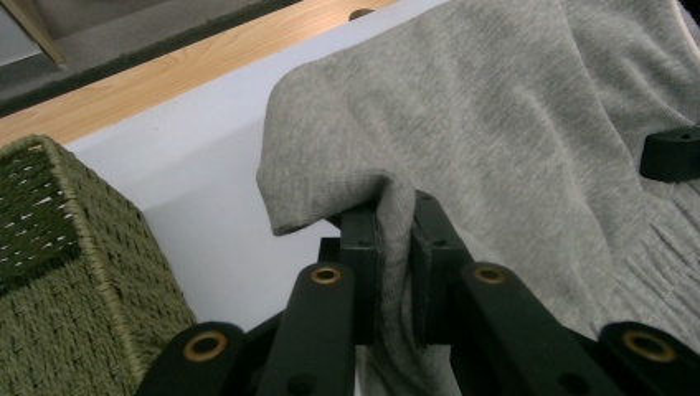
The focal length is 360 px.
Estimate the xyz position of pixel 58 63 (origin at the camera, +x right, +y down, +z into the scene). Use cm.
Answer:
(-100.0, -46.3, 121.8)

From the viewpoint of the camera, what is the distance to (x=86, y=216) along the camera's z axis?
210 mm

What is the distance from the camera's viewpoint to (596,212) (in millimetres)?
152

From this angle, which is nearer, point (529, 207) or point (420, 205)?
point (420, 205)

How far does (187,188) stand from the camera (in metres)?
0.346

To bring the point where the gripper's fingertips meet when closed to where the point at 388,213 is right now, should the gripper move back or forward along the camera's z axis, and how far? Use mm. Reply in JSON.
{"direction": "back", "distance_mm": 26}

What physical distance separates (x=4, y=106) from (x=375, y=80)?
1.538m

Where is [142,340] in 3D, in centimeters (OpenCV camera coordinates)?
(-10.6, 7.3, 18.2)

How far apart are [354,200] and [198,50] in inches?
18.08

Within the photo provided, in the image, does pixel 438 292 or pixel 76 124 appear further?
pixel 76 124

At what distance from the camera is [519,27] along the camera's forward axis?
5.64 inches

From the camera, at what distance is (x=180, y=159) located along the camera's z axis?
36.1 cm

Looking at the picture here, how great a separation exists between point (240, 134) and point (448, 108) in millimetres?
291

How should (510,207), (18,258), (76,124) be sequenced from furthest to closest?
(76,124)
(18,258)
(510,207)

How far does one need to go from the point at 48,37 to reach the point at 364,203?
1638mm

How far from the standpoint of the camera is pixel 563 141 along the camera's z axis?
14.8 cm

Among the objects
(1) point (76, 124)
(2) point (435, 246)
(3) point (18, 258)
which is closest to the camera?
(2) point (435, 246)

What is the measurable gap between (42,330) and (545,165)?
0.360 m

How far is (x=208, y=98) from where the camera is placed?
15.71 inches

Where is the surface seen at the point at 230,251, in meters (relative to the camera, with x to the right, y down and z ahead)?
(-0.107, 0.048, 0.319)

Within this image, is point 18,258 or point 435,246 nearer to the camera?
point 435,246

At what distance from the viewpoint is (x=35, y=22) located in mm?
1139

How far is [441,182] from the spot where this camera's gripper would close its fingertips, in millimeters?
27

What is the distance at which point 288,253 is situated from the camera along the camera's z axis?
1.052 ft

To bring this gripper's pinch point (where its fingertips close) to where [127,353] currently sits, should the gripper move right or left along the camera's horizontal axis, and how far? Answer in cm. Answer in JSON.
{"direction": "left", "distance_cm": 11.5}

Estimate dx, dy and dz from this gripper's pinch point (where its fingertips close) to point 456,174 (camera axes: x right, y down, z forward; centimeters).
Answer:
(2.8, -1.6, 1.3)

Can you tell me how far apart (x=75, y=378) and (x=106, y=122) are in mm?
270
